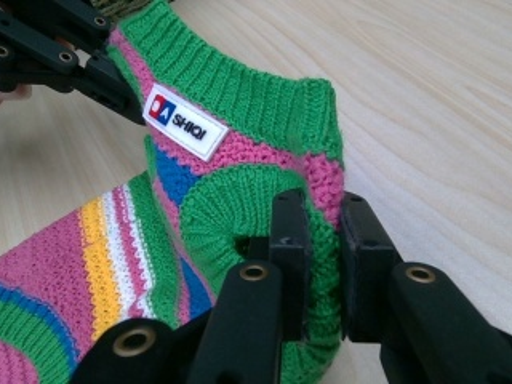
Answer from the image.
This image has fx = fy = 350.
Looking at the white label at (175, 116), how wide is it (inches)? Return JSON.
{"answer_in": 0.6}
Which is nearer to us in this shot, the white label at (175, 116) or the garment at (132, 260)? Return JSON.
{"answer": "white label"}
